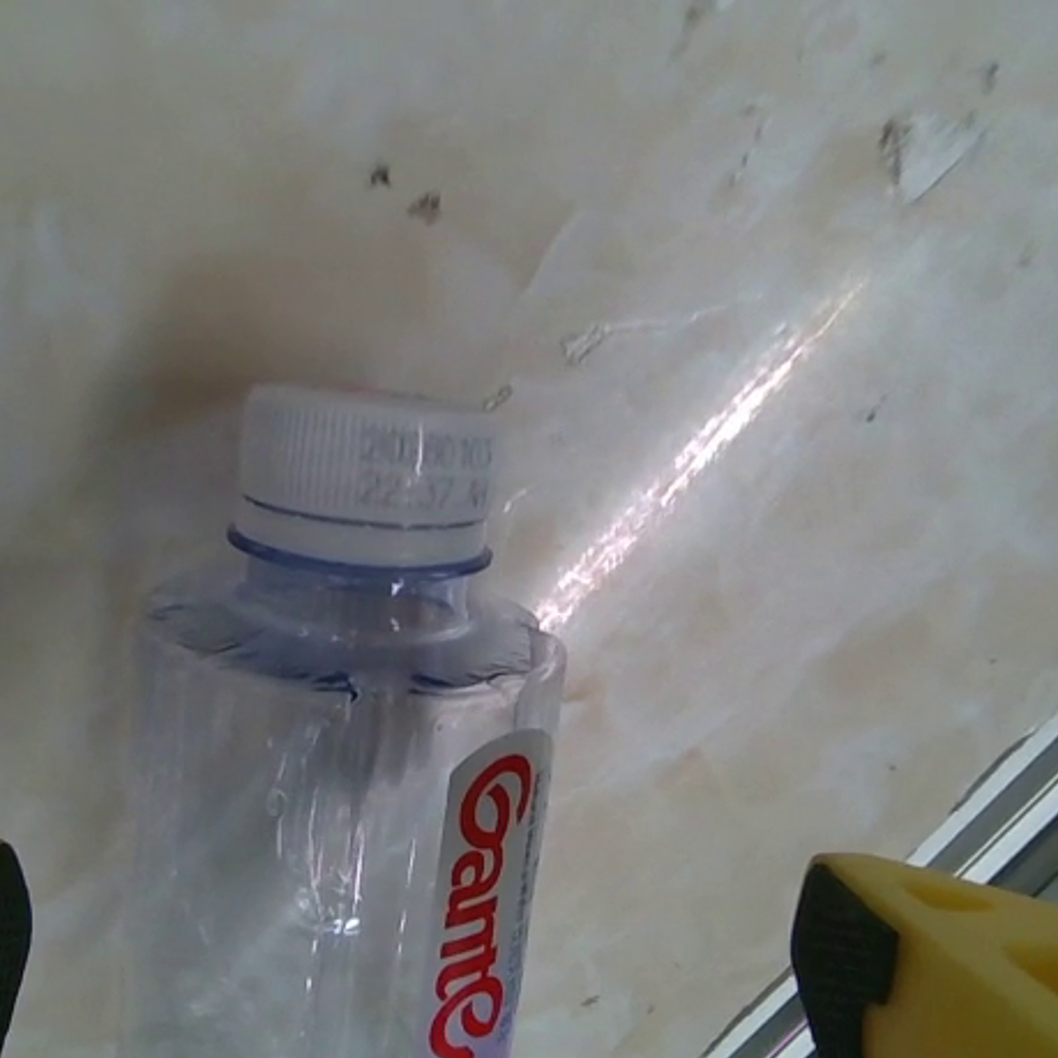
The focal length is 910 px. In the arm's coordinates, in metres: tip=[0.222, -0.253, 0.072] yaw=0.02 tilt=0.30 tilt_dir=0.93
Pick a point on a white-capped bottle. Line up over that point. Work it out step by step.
White-capped bottle: at (344, 736)
Going straight down, the gripper lands at: (396, 847)
Gap right in the image ≈ -0.005 m
Gap up in the image ≈ 0.013 m
Image right, in the arm's axes = (cos(yaw), sin(yaw)) = (cos(0.02), sin(0.02)) = (1.000, 0.020)
Image up, in the arm's axes = (-sin(yaw), cos(yaw)) = (-0.020, 1.000)
Move = gap right × image right + gap up × image up = -0.005 × (1.000, 0.020) + 0.013 × (-0.020, 1.000) = (-0.005, 0.013) m
Target = tip + move = (0.222, -0.253) + (-0.005, 0.013) = (0.217, -0.240) m
Distance to move = √((-0.005)² + 0.013²) = 0.014 m
Lined up before the move (within 0.02 m)? 0.014 < 0.02, so yes
